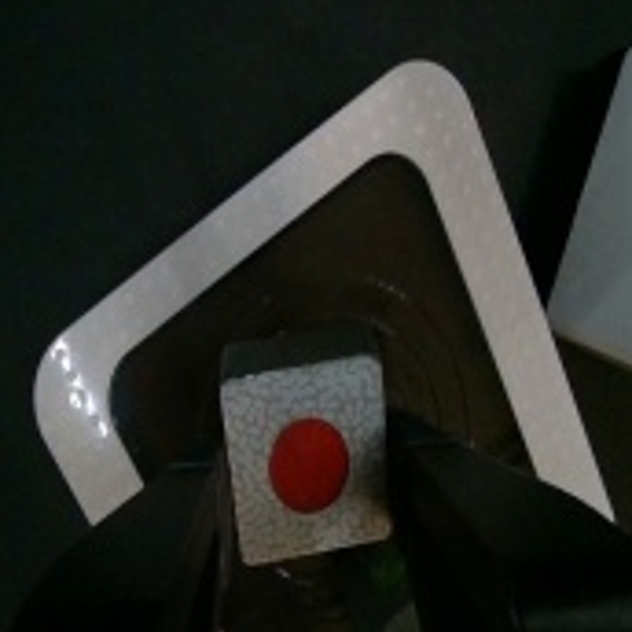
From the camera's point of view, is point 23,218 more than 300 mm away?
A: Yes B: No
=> B
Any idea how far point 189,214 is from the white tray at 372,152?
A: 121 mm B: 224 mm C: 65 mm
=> C
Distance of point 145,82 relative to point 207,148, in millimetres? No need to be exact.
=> 26 mm
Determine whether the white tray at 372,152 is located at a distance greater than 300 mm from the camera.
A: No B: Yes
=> A
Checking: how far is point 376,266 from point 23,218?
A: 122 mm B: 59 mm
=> A
